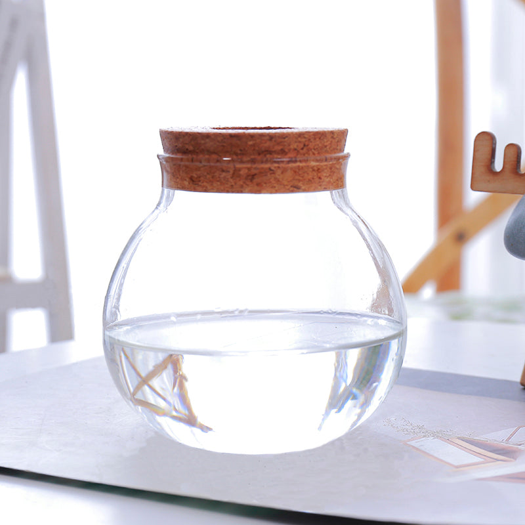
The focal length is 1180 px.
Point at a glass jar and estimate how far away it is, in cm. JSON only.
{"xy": [253, 296], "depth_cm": 46.4}
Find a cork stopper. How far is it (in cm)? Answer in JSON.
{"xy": [254, 159], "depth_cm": 45.0}
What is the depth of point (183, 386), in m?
0.449
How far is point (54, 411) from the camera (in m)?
0.550
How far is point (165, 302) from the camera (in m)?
0.467
